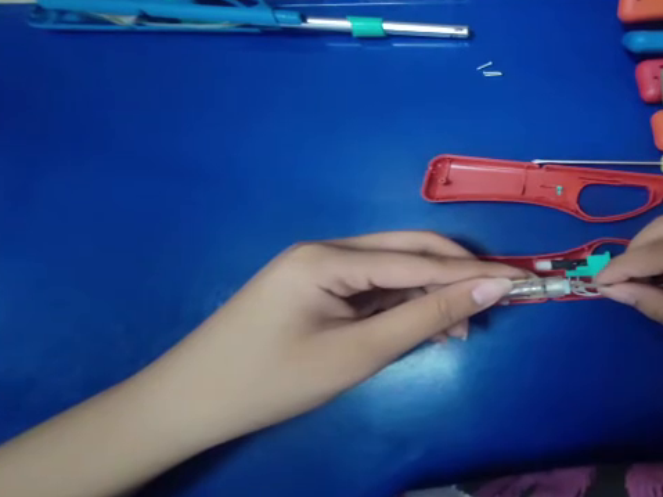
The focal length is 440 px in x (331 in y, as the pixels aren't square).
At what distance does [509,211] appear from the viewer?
0.768 ft

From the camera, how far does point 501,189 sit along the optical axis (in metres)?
0.232

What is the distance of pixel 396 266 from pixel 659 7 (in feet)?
0.826

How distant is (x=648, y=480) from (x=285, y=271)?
16.9 cm

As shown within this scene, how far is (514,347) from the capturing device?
0.217 m

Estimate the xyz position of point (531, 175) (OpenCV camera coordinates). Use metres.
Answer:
(0.099, -0.050, 0.226)

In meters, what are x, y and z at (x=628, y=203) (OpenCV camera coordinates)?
(0.147, -0.027, 0.202)

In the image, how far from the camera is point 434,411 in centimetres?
23.5

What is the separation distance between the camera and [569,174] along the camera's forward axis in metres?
0.217

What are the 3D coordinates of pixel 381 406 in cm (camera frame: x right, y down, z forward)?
(2.5, 10.1, 24.8)

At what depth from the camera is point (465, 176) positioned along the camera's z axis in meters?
0.244

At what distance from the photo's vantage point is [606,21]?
225 millimetres

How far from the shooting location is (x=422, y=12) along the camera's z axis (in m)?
0.280

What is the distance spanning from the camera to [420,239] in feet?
0.698
